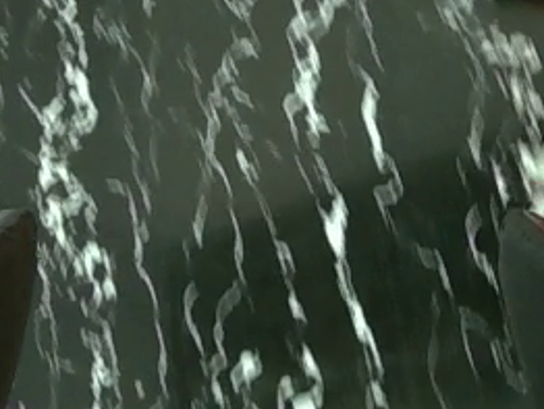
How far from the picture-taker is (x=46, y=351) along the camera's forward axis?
0.585 metres

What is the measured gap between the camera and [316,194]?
505 millimetres

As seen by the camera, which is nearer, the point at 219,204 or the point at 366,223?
the point at 366,223

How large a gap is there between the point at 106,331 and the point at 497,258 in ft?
0.880

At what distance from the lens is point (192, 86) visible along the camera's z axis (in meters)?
0.572

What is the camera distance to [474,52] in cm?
47.3

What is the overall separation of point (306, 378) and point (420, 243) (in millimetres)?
103

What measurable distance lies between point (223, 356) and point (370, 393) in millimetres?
99

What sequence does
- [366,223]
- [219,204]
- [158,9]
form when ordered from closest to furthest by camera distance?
[366,223], [219,204], [158,9]

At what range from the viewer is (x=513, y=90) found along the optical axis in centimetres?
45.7

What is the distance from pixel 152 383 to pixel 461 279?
21.3 centimetres

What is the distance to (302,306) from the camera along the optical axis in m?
0.495

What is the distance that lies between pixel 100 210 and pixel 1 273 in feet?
1.519

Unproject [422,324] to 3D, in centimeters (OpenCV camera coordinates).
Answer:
(8.3, 6.6, 45.6)

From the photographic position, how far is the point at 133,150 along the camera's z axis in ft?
1.922

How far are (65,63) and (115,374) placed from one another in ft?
0.817

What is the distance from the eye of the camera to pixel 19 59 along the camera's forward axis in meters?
0.669

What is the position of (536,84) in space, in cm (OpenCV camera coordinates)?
(14.8, -6.7, 45.1)

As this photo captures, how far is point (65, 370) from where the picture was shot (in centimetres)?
57.4

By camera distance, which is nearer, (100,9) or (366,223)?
(366,223)

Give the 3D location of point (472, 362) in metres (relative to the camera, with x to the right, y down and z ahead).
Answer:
(0.106, 0.083, 0.439)

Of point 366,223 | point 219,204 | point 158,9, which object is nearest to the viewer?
point 366,223

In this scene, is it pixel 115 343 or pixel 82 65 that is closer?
pixel 115 343
